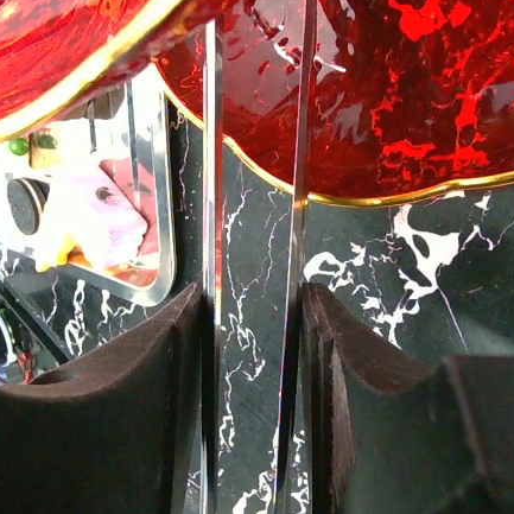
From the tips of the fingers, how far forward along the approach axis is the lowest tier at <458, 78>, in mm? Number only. 59
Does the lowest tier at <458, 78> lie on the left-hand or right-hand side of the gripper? right
